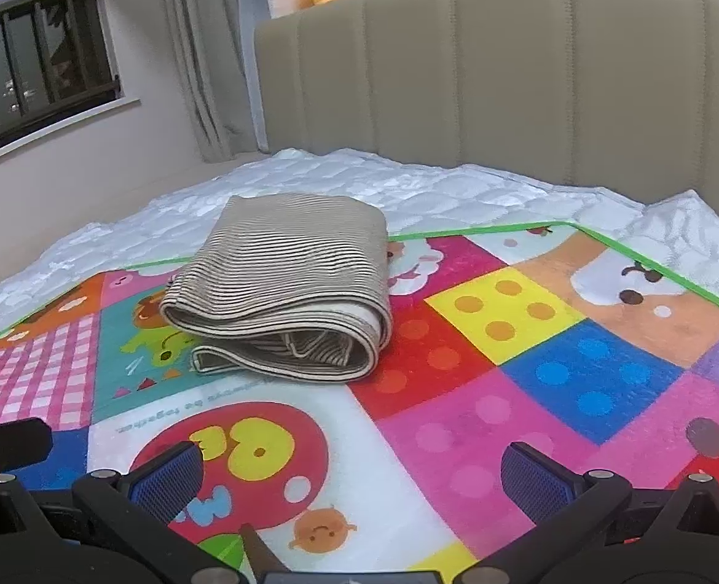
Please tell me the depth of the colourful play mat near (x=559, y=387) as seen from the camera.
258 millimeters
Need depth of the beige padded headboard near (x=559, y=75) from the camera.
511 millimeters
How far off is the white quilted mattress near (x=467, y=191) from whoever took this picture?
582 millimeters
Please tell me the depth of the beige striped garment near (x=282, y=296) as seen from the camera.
300 millimeters
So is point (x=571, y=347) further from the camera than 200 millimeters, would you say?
Yes
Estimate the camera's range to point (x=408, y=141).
732 millimeters
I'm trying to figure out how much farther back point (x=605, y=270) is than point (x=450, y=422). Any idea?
108 millimeters
